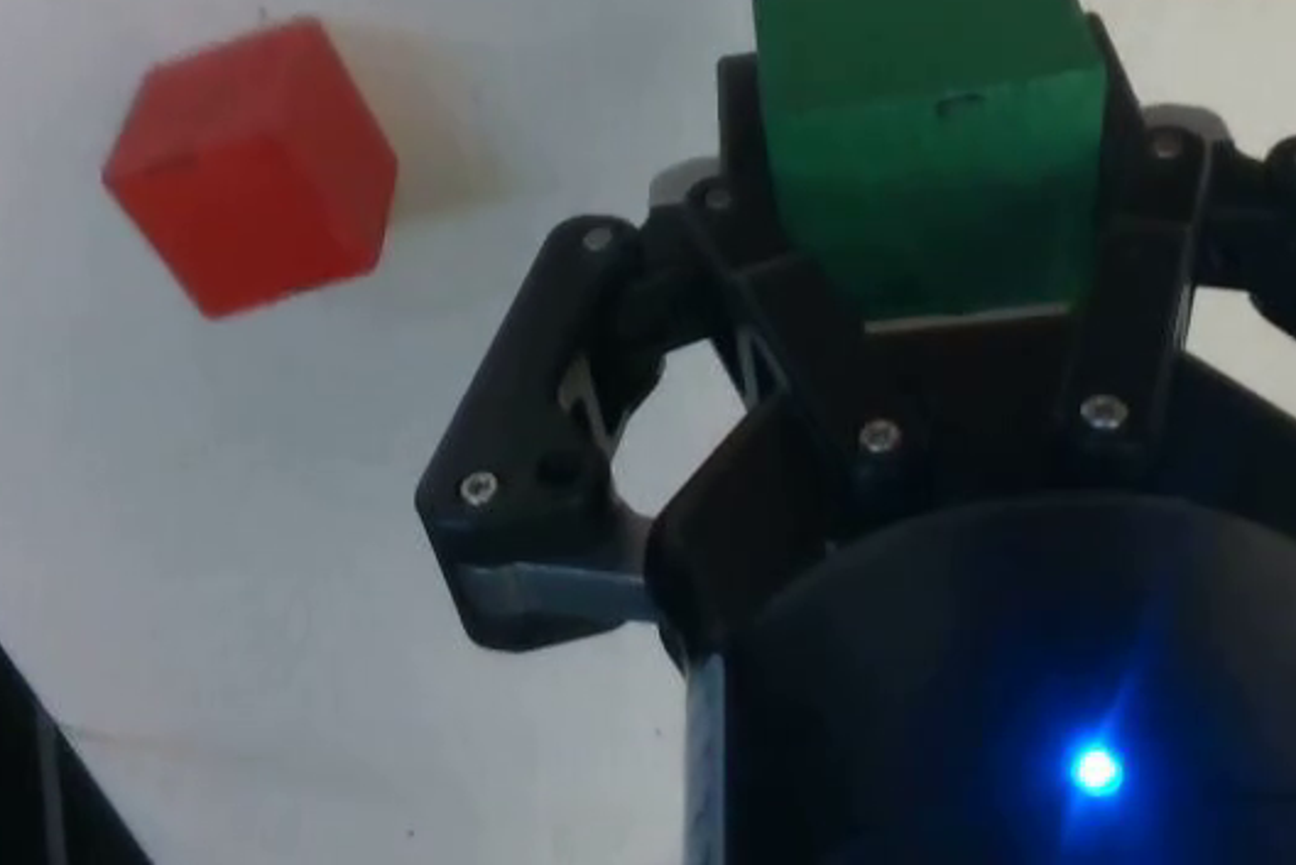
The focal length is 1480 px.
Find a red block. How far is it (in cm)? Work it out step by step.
Position in the image: (253, 165)
Opposite edges: (131, 213), (379, 128)
Size in pixels = √((379 − 131)² + (213 − 128)²) = 262 px
Actual size ≈ 6.8 cm
Distance = focal length × actual size / size in pixels = 1480 × 6.8 / 262 = 38.4 cm
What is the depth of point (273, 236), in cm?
37.0
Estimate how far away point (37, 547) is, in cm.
52.6
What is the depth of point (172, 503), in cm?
51.2
